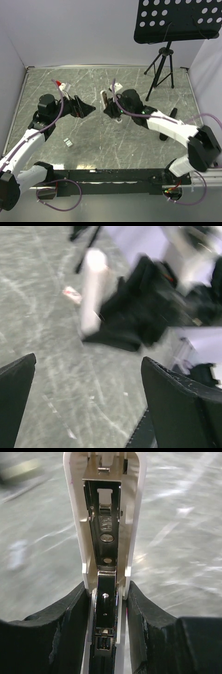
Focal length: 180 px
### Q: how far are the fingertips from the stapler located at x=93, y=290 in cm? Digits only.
7.5

